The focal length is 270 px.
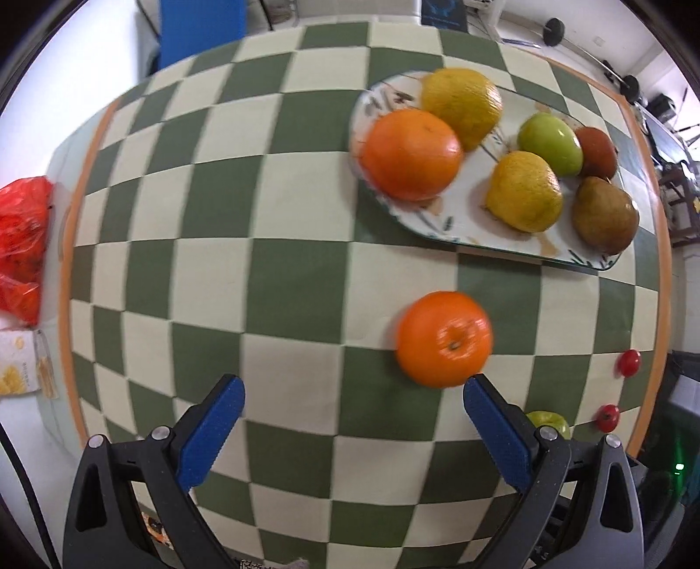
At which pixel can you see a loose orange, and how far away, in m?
(444, 339), 0.141 m

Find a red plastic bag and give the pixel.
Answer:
(22, 244)

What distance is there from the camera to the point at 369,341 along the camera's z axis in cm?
19.0

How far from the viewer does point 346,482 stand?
191 mm

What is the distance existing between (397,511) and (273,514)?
122mm

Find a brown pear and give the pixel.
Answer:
[606,214]

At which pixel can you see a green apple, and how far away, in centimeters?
(551,142), 13.1 centimeters

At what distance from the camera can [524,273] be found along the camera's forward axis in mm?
182

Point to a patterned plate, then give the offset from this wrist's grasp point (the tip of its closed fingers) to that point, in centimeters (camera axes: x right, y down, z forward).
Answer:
(464, 209), offset (8.2, -9.8, 4.5)

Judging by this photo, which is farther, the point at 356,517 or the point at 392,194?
the point at 356,517

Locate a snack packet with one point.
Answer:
(18,368)

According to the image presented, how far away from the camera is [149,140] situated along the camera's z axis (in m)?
0.208

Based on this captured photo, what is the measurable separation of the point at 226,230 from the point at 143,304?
0.393 feet

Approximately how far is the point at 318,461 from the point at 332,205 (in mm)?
207

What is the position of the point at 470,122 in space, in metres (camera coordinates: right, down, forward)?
(0.078, -0.115, 0.136)

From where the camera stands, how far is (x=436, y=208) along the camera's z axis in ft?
0.579

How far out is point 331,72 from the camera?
0.193 meters

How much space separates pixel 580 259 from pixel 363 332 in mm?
187

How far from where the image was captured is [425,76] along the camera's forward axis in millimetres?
163

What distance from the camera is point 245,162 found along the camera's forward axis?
198 mm

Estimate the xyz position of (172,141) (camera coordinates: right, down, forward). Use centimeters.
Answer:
(-19.5, -16.9, 20.5)

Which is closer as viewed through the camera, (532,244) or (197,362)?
(532,244)
